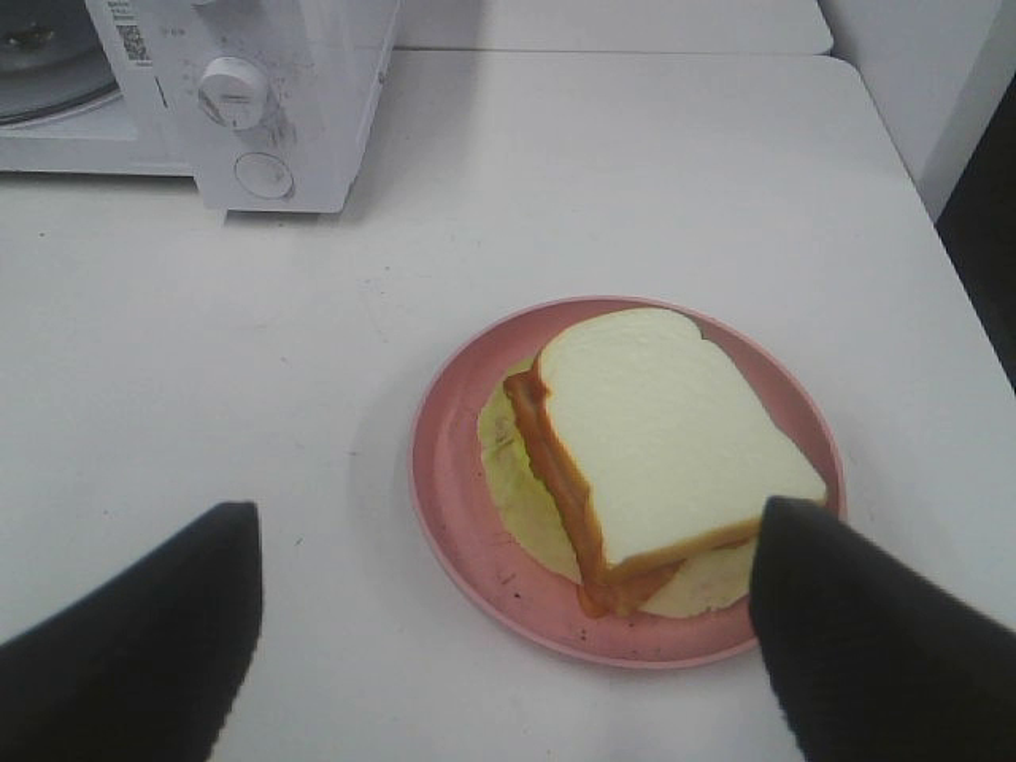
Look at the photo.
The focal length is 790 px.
Input: Not the length, the width: how wide is the round button near (262, 173) in m? Answer in JSON.
Output: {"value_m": 0.035}
Input: Please compare the round button near (262, 173) and the pink plate near (505, 583) and say which is nearer to the camera. Answer in JSON.
Output: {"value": "pink plate"}
Input: I'd like the distance from the camera to the microwave near (248, 96). In m, please. Answer in JSON.
Output: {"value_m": 0.448}
